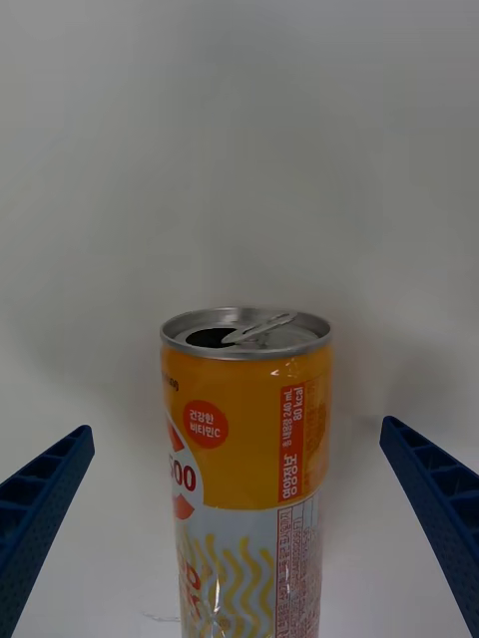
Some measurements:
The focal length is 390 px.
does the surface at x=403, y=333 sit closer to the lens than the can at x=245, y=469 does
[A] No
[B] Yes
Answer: A
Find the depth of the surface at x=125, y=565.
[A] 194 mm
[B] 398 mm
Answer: A
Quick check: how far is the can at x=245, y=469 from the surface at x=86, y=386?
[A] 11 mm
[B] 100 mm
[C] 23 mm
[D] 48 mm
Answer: B
